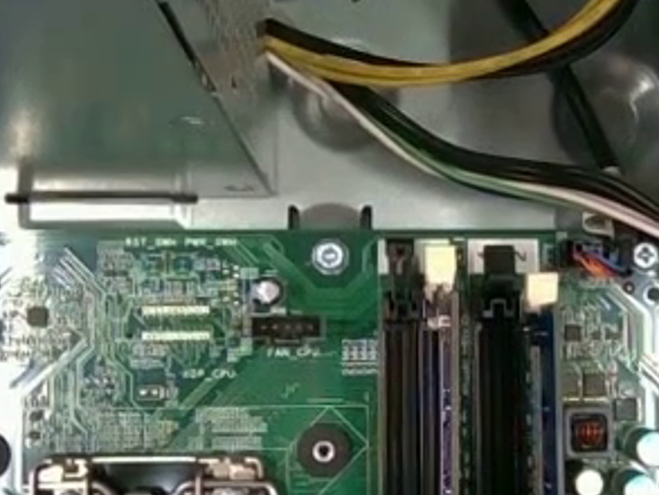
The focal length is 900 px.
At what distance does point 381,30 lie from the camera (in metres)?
0.220

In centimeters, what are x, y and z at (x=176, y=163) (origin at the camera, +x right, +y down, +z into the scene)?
(-2.9, -1.6, 17.3)

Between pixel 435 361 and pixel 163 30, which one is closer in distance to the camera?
pixel 163 30

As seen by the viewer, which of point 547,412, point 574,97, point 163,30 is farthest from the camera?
point 574,97

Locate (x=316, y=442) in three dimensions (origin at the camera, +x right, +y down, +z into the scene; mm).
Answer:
(-3, 43, 199)

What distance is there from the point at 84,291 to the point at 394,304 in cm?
7.0

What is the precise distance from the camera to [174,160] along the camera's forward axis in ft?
0.558

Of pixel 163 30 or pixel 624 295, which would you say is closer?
pixel 163 30

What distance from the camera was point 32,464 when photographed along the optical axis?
20.1cm

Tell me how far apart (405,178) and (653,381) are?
75 millimetres

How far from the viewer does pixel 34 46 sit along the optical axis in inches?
4.10

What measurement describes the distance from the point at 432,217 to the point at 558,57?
55mm

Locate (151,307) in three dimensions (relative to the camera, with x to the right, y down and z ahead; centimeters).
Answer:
(-4.0, 1.3, 20.4)

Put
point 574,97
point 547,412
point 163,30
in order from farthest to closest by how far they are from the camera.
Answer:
point 574,97
point 547,412
point 163,30

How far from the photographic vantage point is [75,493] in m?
0.197

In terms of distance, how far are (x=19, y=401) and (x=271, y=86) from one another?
3.53 inches

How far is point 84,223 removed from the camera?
0.686 feet

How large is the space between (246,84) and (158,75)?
46mm

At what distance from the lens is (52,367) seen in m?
0.203

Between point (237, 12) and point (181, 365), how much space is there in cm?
8.7

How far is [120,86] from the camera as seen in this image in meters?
0.121

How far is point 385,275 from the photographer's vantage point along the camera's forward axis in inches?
7.94
